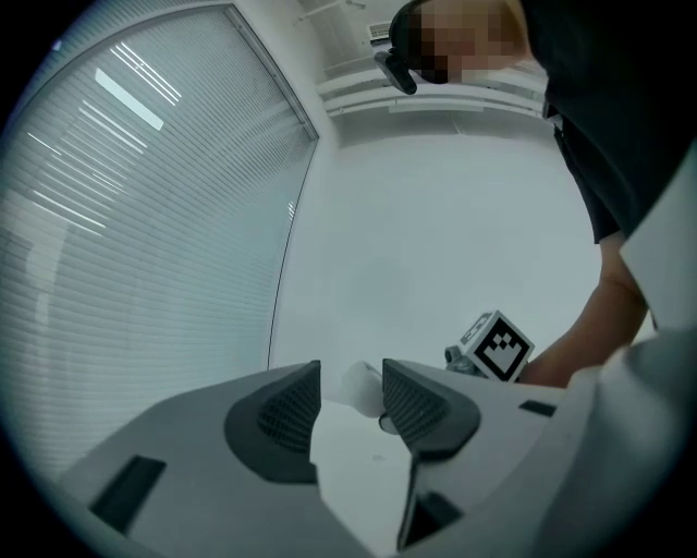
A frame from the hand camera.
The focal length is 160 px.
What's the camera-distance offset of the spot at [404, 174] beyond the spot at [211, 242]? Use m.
That's about 0.512m.

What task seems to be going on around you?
Someone seems to be handling a white object with the gripper, though the exact task isn't clear.

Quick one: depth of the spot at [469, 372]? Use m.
The spot at [469, 372] sits about 0.145m away.

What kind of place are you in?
An indoor room with white walls

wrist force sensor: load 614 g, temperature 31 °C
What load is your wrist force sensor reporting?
My wrist force sensor reports a load of 614 g.

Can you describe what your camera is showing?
A fisheye view past two dark gripper fingers shows a person in a dark top leaning in at the right, a cube with a black-and-white marker near their arm, and a wall of glass and blinds on the left.

